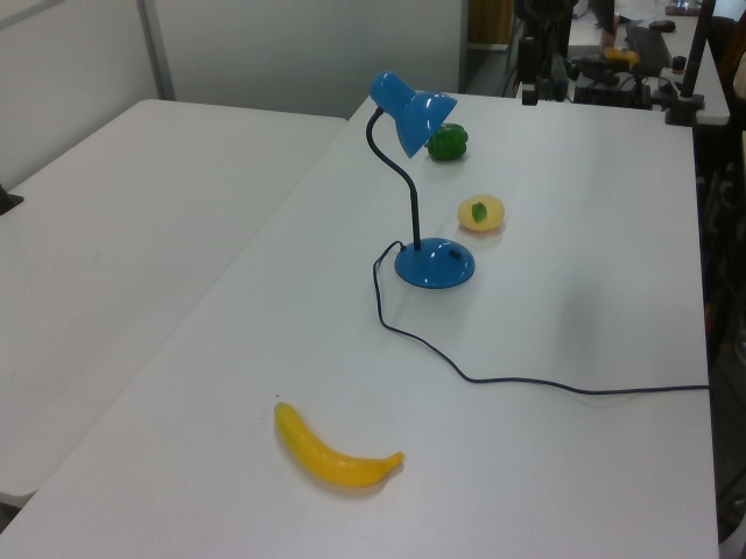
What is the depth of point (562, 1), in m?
0.940
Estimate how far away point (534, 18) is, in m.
0.950
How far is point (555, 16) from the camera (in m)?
0.948
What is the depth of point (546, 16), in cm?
94.6
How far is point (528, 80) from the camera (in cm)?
97.0
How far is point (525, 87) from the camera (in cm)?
99.6
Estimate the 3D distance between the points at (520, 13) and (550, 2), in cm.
4.3
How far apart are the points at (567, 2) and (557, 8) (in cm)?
1.9
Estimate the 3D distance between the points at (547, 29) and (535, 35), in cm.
4.0
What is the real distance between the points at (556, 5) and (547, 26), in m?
0.045
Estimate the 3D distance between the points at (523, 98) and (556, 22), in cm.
13.3
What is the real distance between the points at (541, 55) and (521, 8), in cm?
6.8
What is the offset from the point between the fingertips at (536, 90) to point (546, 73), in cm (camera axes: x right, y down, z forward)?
2.0, -3.1, 2.4
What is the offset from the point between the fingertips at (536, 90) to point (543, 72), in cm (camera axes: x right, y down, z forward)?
1.6, -3.3, 2.4
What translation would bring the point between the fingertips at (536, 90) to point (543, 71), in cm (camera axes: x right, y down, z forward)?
1.6, -3.4, 2.3
